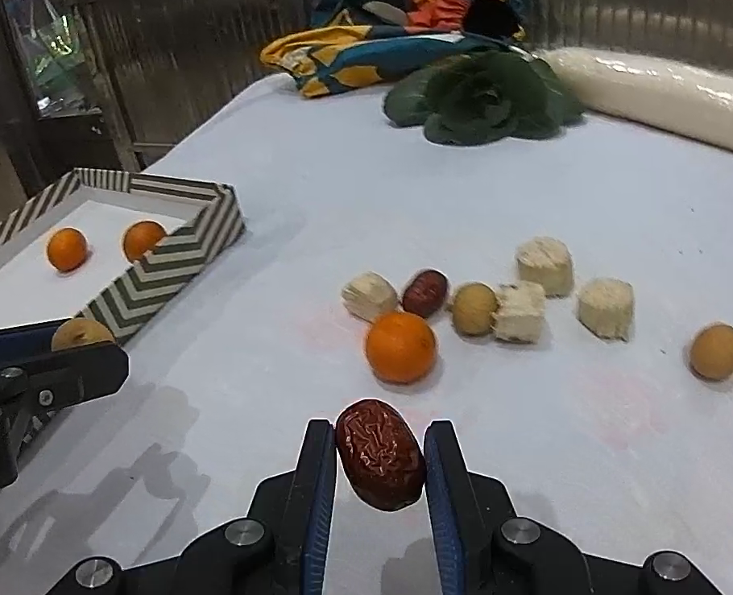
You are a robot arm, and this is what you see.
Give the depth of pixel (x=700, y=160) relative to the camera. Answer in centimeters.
The depth is 34.7 centimeters.
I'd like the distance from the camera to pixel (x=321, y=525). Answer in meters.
About 0.088 meters from the camera.
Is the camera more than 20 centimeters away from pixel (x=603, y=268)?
Yes
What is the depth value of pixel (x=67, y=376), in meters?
About 0.134 meters from the camera.
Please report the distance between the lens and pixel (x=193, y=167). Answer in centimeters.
Approximately 44.4 centimeters.
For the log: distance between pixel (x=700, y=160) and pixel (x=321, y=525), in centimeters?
Straight line: 42.6 centimeters.
